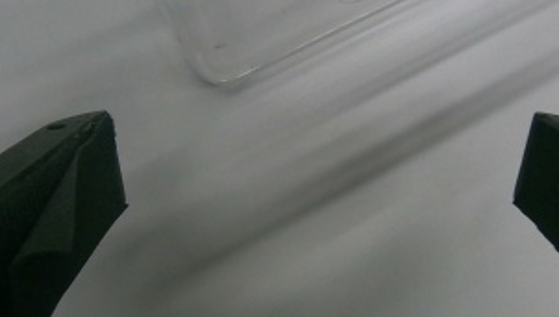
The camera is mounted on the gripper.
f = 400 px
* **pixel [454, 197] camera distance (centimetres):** 12.1
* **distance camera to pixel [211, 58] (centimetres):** 11.1
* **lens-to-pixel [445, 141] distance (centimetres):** 12.0
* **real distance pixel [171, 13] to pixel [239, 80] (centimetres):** 2.5
